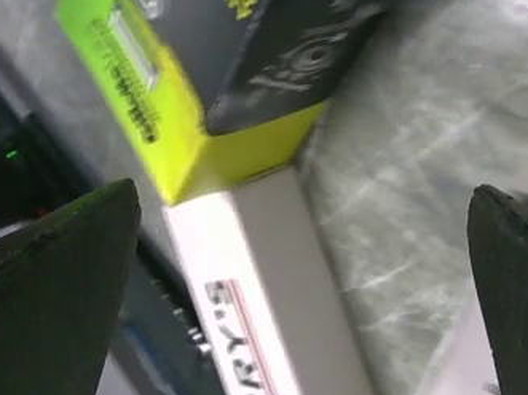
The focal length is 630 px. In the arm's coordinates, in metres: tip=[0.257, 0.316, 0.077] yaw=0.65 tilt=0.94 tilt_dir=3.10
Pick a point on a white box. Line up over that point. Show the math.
White box: pixel (251, 254)
Going straight down, the gripper lands at: (457, 133)
Error right in the image ~ -0.062 m
Error up in the image ~ -0.055 m
Image right, in the arm's axes = (cos(yaw), sin(yaw)) = (cos(0.65), sin(0.65)) = (0.796, 0.605)
Image up, in the arm's axes = (-sin(yaw), cos(yaw)) = (-0.605, 0.796)
Move = error right * image right + error up * image up = -0.062 * (0.796, 0.605) + (-0.055) * (-0.605, 0.796) = (-0.016, -0.081) m
New position = tip + move = (0.257, 0.316) + (-0.016, -0.081) = (0.241, 0.235) m
Distance to move = sqrt((-0.016)**2 + (-0.081)**2) = 0.083 m
Lined up before moving (within 0.02 m)? 0.083 >= 0.02, so no
